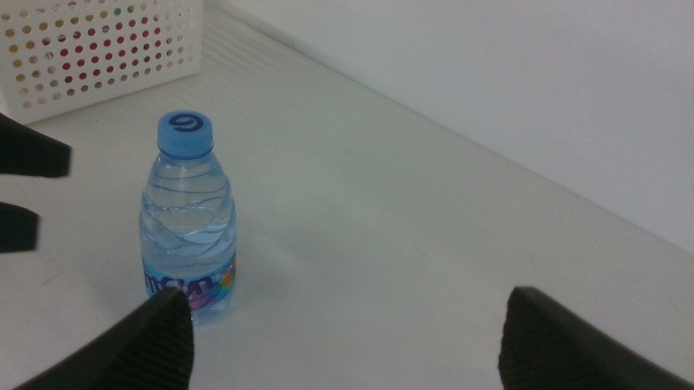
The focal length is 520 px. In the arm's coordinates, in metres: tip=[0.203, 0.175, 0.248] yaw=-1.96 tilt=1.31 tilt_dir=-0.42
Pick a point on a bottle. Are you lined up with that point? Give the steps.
Bottle: at (188, 211)
Where the gripper would land if lowered straight down: below the picture
Offset right in the picture ~ -0.074 m
Offset up in the picture ~ 0.170 m
Picture right, in the arm's axes = (cos(yaw), sin(yaw)) = (cos(-1.96), sin(-1.96)) = (-0.379, -0.925)
Picture up, in the arm's axes = (-sin(yaw), cos(yaw)) = (0.925, -0.379)
Move = offset right * picture right + offset up * picture up = -0.074 * (-0.379, -0.925) + 0.170 * (0.925, -0.379) = (0.185, 0.004) m
Target = tip + move = (0.203, 0.175) + (0.185, 0.004) = (0.388, 0.179) m
Distance to move = sqrt(0.185**2 + 0.004**2) = 0.185 m
Lined up (within 0.02 m)? 0.185 >= 0.02, so no
